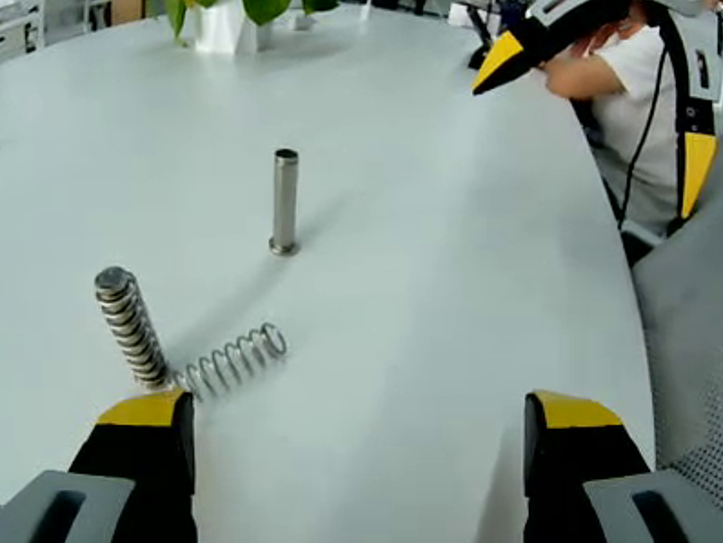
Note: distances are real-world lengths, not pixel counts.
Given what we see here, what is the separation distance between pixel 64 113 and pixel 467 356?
0.460m

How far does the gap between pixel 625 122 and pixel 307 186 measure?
806 mm

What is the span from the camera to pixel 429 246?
9.11 inches

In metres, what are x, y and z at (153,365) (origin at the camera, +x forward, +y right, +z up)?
(0.132, -0.080, -0.039)

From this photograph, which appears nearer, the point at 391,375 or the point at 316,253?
the point at 391,375

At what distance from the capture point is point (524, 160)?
14.03 inches

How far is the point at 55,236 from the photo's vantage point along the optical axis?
18.3 centimetres

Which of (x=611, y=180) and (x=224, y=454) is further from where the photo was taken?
(x=611, y=180)

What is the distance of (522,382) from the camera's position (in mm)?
167

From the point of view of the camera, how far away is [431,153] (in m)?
0.330

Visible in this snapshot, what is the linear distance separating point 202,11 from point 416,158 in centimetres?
45.5

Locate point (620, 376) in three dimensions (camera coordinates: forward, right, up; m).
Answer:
(0.172, 0.142, -0.062)

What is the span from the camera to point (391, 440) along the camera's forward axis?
140 mm

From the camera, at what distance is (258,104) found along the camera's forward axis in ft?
1.196

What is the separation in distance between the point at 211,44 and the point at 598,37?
21.82 inches

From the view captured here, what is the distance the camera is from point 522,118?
46.7 centimetres

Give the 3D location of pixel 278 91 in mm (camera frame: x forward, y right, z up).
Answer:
(400, -95, 205)

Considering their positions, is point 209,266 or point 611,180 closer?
point 209,266

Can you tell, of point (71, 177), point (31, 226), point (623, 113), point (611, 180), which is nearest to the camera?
point (31, 226)

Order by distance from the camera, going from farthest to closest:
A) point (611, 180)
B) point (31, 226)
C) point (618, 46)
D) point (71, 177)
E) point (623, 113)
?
1. point (611, 180)
2. point (623, 113)
3. point (618, 46)
4. point (71, 177)
5. point (31, 226)

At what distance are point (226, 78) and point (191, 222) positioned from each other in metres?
0.304

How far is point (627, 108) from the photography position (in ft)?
2.126

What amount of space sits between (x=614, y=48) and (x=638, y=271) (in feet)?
2.166
